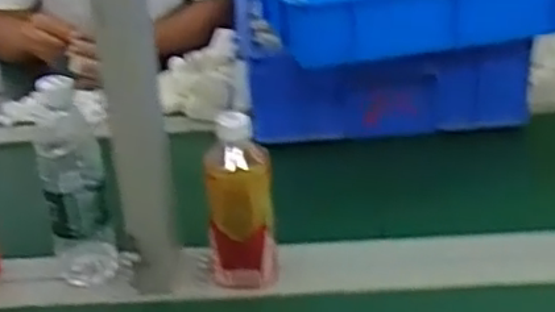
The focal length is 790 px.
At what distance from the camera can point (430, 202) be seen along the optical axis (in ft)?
4.285

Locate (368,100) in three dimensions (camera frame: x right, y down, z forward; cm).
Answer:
(12.1, -7.4, 105.7)

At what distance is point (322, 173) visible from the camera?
125.5 centimetres

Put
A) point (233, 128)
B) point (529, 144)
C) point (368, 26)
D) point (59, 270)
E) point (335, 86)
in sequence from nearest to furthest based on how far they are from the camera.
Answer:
point (233, 128) → point (59, 270) → point (368, 26) → point (335, 86) → point (529, 144)

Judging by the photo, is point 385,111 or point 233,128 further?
point 385,111

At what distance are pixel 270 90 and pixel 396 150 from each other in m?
0.315

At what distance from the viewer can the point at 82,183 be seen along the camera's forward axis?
2.758 ft

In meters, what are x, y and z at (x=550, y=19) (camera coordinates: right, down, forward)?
(0.335, -0.169, 0.983)

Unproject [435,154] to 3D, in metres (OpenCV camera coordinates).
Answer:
(0.252, -0.003, 1.280)

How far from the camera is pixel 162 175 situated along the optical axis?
802mm

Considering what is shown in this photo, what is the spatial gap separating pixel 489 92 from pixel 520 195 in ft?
1.072

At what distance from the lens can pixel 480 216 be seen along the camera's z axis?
132.2cm

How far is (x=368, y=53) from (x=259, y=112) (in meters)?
0.191

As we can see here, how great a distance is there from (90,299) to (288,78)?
38.4 cm

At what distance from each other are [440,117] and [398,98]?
63 millimetres

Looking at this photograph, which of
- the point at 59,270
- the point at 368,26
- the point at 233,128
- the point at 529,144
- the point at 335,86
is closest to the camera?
the point at 233,128

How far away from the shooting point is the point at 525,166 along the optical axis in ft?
4.284

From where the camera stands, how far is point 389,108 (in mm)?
1061

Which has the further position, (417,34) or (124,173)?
(417,34)

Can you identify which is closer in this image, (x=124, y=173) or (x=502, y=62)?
(x=124, y=173)

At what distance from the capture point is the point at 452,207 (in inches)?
51.57

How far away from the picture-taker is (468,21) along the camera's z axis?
96.0 cm

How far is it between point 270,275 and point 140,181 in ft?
0.551
